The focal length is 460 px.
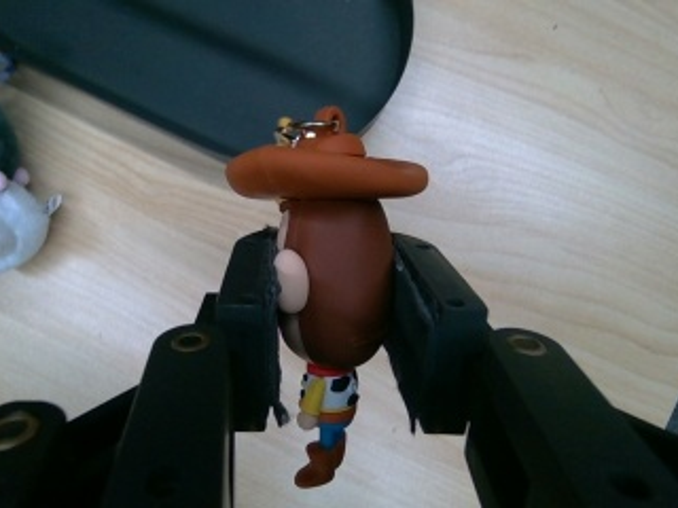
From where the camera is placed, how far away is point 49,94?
0.258 meters

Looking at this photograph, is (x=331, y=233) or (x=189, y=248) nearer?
(x=331, y=233)

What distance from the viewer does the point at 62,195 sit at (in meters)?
0.258

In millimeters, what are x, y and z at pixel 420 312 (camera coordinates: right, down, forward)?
(14, 10, 83)

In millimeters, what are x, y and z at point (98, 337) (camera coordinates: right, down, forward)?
(-142, 50, 259)

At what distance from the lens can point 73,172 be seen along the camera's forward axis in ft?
0.849

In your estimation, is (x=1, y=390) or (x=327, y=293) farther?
(x=1, y=390)

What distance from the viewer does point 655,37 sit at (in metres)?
0.290

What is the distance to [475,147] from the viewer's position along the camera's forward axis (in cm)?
28.0

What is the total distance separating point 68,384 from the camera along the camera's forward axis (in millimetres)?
257

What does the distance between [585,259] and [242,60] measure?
0.233m

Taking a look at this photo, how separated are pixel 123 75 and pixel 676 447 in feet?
0.954

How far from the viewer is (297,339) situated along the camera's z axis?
0.094 meters

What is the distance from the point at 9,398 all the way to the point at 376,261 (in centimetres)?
27.2

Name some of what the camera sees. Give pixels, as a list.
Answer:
- small metal ring (301, 130)

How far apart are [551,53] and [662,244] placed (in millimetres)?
130

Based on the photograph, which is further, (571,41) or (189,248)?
(571,41)

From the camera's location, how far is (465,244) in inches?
10.96
